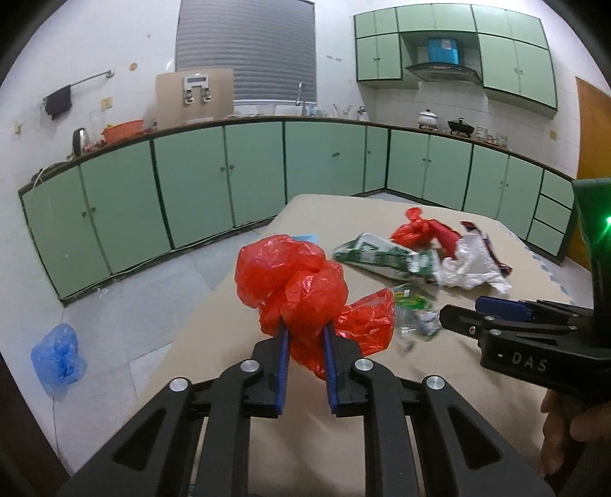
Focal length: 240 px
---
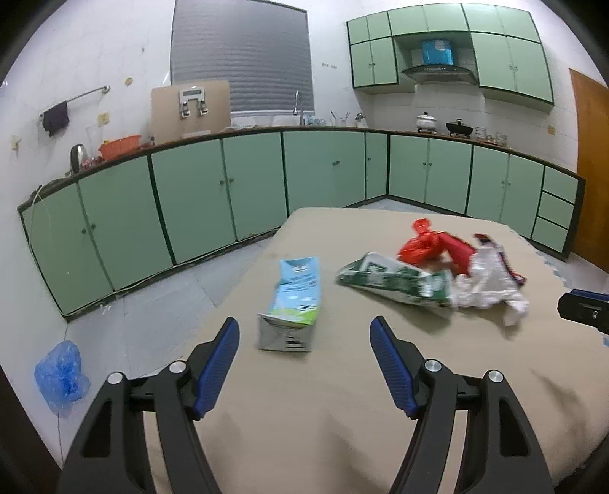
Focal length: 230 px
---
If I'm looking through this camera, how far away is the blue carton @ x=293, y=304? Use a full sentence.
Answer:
Looking through the camera, the blue carton @ x=293, y=304 is about 0.23 meters away.
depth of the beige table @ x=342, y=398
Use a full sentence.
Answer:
The depth at the beige table @ x=342, y=398 is 0.15 meters.
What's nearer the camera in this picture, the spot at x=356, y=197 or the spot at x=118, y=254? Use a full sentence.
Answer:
Between the spot at x=118, y=254 and the spot at x=356, y=197, the nearer to the camera turns out to be the spot at x=118, y=254.
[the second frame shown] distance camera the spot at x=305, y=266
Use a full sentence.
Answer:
The camera's distance to the spot at x=305, y=266 comes out to 0.27 meters.
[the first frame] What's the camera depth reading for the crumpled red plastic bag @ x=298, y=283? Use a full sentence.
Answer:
From the lens, the crumpled red plastic bag @ x=298, y=283 is about 0.11 meters away.
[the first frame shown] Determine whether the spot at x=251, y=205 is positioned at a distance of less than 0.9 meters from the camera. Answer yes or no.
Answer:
No
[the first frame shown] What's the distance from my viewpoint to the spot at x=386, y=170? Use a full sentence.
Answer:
The camera is separated from the spot at x=386, y=170 by 2.36 meters.
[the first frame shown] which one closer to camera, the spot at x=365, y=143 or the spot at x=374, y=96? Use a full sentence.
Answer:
Between the spot at x=365, y=143 and the spot at x=374, y=96, the one that comes first in depth is the spot at x=365, y=143.
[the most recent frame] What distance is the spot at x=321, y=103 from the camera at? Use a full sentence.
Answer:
The spot at x=321, y=103 has a depth from the camera of 2.08 meters.
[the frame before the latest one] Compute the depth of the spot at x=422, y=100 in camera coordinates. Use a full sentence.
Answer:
The depth of the spot at x=422, y=100 is 2.05 meters.
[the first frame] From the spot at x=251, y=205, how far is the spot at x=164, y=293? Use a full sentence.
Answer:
The spot at x=251, y=205 and the spot at x=164, y=293 sit about 0.82 meters from each other.
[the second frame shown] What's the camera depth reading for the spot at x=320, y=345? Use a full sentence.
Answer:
The spot at x=320, y=345 appears at a camera distance of 0.20 meters.
